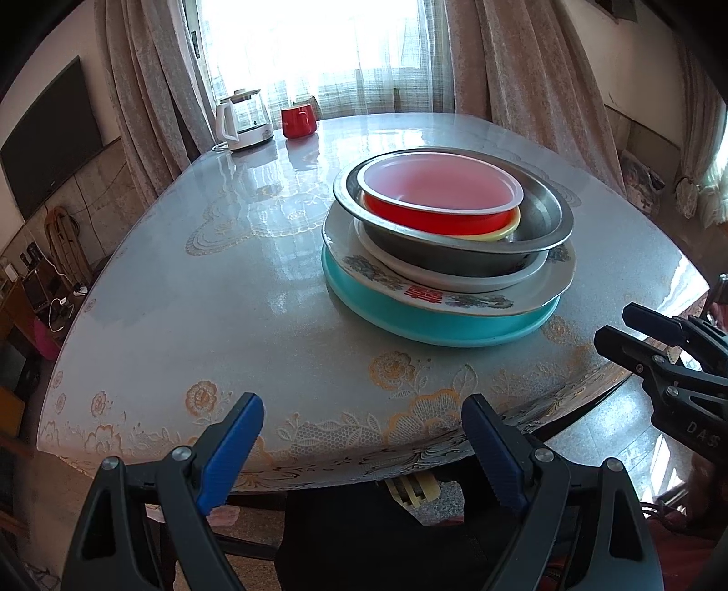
How far from the camera would you say the white shallow dish @ x=460, y=280 is?
(1) 0.153 meters
(2) 0.323 meters
Answer: 1
please estimate depth for the red bowl @ x=437, y=218
(1) 0.068 meters
(2) 0.142 meters
(3) 0.616 meters
(4) 0.295 meters
Answer: 2
What's the distance from my viewpoint to the turquoise plate @ x=437, y=325?
(1) 0.344 meters
(2) 0.163 meters
Answer: 2
Compute the depth of the spot at pixel x=247, y=526 in camera coordinates.
(1) 0.272 meters
(2) 0.421 meters
(3) 0.652 meters
Answer: 3
Find the distance between the patterned plate @ x=501, y=303 and the camera.
(1) 0.141 meters
(2) 0.483 meters
(3) 0.261 meters
Answer: 1
distance camera the spot at pixel x=223, y=135
(1) 0.248 meters
(2) 0.118 meters
(3) 0.521 meters
Answer: 3
How far apart, point to point, are the white shallow dish @ x=460, y=280 and the steel basin @ x=544, y=218?
(1) 0.042 meters
(2) 0.411 meters
(3) 0.090 meters
(4) 0.192 meters
Answer: 3
How far from the camera would you say the steel basin @ x=544, y=218 is?
(1) 0.160 meters
(2) 0.473 meters
(3) 0.276 meters
Answer: 1
